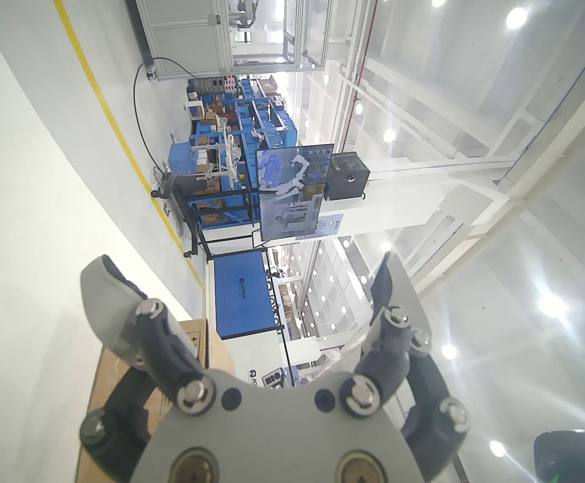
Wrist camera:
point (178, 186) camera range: 233.3 cm.
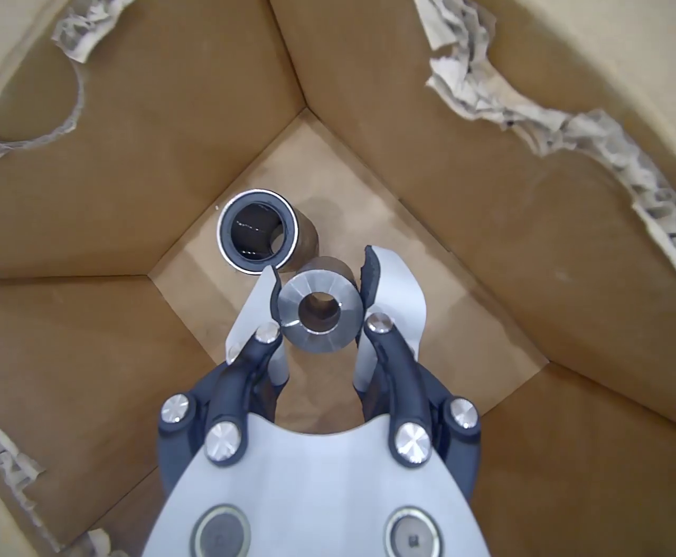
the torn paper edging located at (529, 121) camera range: 6.0 cm.
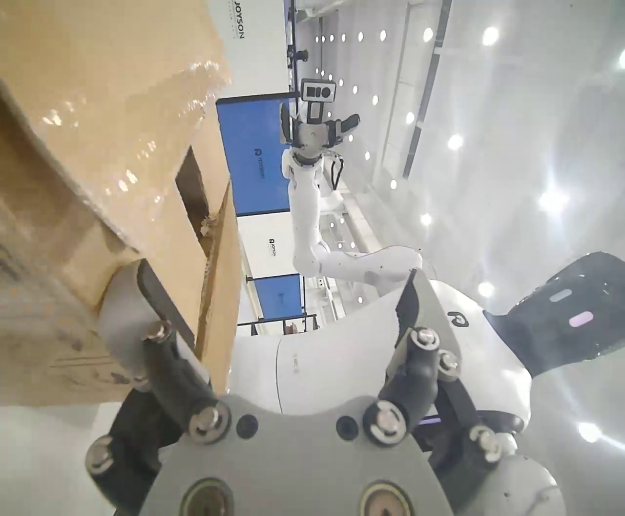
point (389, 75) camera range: 546.6 cm.
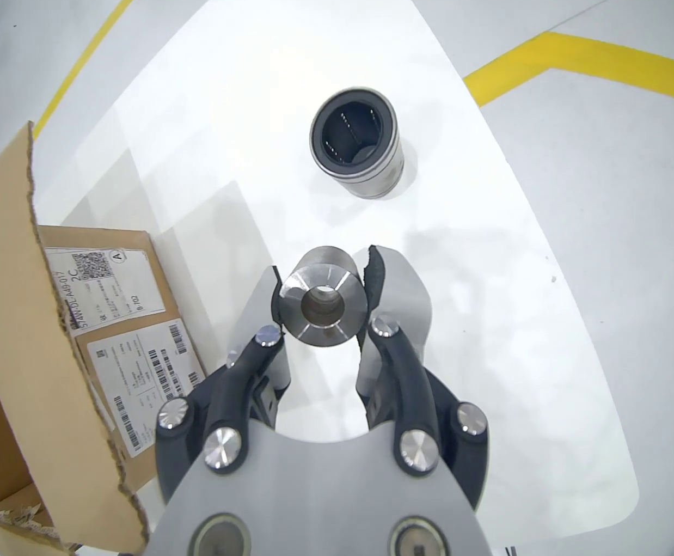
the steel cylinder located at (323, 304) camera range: 10.4 cm.
